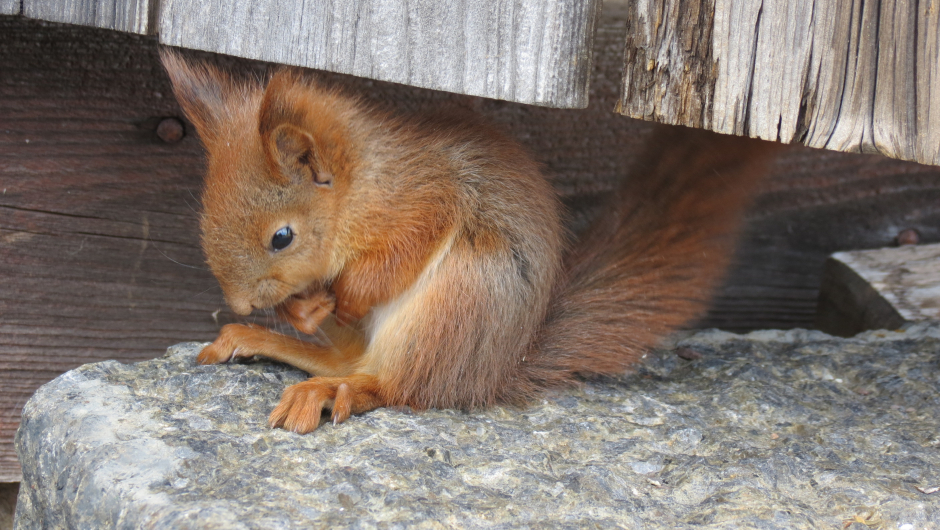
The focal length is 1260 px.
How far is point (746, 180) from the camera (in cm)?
39.0
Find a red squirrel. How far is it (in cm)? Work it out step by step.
Location: (442, 245)
Edge pixels: (202, 220), (717, 280)
Size in the image = sqrt((717 - 202)**2 + (280 - 220)**2) = 518 px
Physical size ~ 15.0 cm
Distance from the camera = focal length * physical size / size in the image = 1260 * 15.0 / 518 = 36.5 cm
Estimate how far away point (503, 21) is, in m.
0.316
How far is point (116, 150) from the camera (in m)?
0.389
